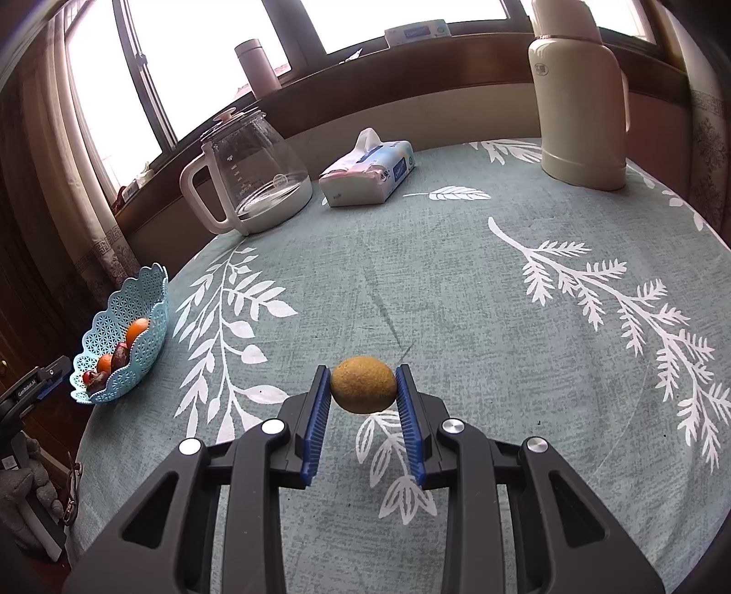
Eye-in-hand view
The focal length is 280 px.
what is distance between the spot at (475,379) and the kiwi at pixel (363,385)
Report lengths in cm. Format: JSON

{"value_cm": 6.9}

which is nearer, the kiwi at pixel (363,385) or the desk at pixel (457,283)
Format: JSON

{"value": "kiwi"}

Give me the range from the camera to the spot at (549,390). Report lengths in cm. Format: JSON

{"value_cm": 11.8}

